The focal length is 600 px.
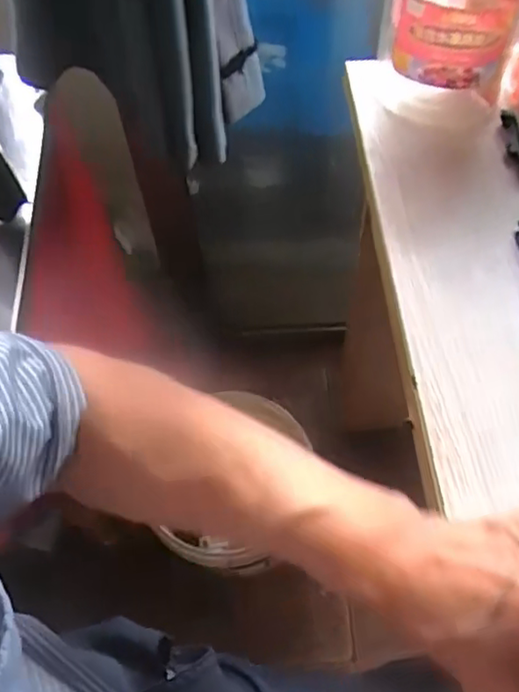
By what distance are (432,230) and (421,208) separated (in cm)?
2.4

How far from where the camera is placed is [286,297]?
4.672ft

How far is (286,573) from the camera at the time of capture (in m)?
1.009

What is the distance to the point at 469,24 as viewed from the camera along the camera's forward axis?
444 millimetres

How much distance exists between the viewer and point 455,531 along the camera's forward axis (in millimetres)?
298

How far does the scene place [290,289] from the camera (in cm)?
142.1

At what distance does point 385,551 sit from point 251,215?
1211mm

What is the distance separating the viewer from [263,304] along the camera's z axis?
56.90 inches

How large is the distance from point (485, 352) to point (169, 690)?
1.067 ft

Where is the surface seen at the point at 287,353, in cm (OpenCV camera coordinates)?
(6.1, 1.6, 127.7)

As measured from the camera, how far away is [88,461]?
1.141 feet

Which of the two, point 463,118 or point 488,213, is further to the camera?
point 463,118

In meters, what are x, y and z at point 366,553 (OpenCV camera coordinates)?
(0.053, 0.103, 0.292)

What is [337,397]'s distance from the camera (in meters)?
1.260

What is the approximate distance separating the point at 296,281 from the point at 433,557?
3.805 ft

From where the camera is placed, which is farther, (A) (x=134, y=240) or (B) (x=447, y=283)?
(A) (x=134, y=240)

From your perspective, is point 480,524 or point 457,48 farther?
point 457,48

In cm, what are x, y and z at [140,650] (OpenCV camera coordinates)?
(-8.8, 22.9, 45.8)

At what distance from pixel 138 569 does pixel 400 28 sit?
0.893 metres

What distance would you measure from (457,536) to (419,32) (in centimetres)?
37.5

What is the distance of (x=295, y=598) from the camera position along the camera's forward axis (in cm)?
100.6

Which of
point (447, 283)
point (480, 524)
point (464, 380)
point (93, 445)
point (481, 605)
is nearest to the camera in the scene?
point (481, 605)

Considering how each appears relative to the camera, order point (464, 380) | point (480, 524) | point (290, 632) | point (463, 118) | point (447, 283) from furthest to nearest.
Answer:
point (290, 632) > point (463, 118) > point (447, 283) > point (464, 380) > point (480, 524)
